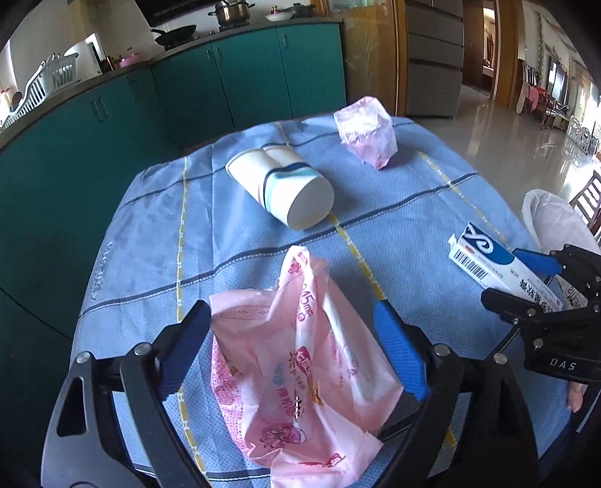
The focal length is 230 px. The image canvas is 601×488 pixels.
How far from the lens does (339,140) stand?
31.1cm

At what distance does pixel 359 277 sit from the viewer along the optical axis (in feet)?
0.560

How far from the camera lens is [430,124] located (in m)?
1.412

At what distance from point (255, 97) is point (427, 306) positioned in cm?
163.3

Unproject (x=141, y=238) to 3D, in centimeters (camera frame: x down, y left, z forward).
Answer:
(-0.4, 18.5, 24.0)

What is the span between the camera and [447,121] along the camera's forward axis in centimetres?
146.0

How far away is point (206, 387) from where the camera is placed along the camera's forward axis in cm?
12.9

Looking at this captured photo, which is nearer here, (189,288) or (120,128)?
(189,288)

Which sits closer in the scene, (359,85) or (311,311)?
(311,311)

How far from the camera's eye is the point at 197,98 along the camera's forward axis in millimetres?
1254

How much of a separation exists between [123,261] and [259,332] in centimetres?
21.5

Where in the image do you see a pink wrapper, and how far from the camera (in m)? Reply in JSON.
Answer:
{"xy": [301, 360], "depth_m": 0.103}

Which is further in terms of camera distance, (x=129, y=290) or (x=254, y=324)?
(x=129, y=290)

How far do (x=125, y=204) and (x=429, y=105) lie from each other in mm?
2041

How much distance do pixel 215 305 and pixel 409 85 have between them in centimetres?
187.0

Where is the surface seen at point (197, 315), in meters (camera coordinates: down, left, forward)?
(0.035, 0.045, 0.099)

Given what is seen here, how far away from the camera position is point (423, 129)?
0.319 metres

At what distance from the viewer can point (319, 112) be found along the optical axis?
1537mm
